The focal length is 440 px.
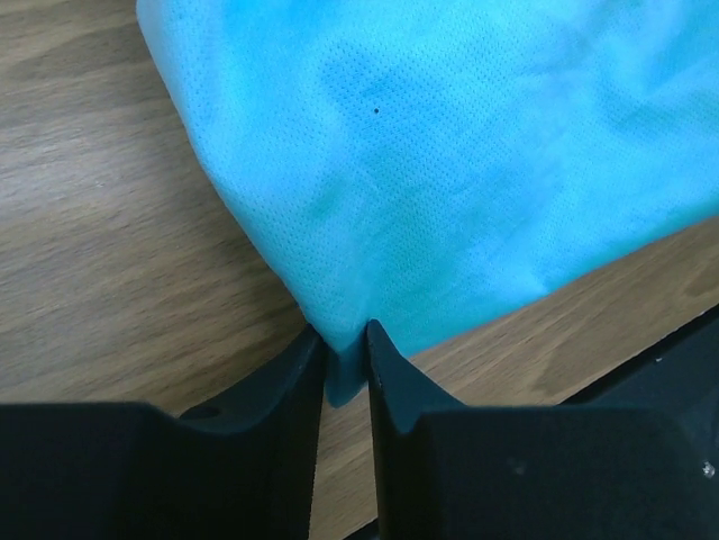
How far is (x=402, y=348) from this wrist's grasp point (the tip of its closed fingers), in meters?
0.023

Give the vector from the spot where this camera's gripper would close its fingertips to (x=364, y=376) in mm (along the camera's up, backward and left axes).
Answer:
(-15, 0, -7)

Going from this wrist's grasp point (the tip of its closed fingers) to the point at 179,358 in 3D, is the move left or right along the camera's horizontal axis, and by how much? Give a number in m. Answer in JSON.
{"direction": "left", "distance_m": 0.051}

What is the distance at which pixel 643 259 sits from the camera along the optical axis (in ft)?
0.703

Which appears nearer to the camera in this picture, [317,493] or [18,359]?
[18,359]

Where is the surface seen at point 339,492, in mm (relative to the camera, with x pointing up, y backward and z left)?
(-81, -164, 9)

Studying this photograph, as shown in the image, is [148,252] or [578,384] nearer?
[148,252]

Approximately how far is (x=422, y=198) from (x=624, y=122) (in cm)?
9.2

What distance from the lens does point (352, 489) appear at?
0.166 metres

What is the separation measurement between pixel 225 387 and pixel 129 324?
0.035 meters

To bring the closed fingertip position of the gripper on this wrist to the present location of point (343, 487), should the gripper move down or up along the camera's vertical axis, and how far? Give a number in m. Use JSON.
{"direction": "down", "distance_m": 0.061}

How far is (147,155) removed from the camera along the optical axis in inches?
5.04

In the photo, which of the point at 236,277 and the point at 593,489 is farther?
the point at 236,277

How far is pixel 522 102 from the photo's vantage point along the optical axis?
5.80 inches

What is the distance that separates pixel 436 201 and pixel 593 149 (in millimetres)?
73

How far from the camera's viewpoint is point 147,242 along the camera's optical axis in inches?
5.13

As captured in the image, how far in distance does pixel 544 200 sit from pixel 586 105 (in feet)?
0.128

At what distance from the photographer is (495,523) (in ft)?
0.093

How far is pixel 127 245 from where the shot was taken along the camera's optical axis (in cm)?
12.9

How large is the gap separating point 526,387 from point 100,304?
168 millimetres

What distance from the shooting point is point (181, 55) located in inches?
4.17

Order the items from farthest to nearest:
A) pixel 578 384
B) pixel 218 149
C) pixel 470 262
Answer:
pixel 578 384, pixel 470 262, pixel 218 149

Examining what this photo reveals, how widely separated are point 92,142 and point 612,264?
0.214 meters

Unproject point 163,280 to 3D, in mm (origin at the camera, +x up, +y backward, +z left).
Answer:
(-2, -133, 61)

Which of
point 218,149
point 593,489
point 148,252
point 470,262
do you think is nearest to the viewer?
point 593,489

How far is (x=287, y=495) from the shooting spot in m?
0.072

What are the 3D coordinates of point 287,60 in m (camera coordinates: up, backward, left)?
(0.059, -0.119, 0.021)
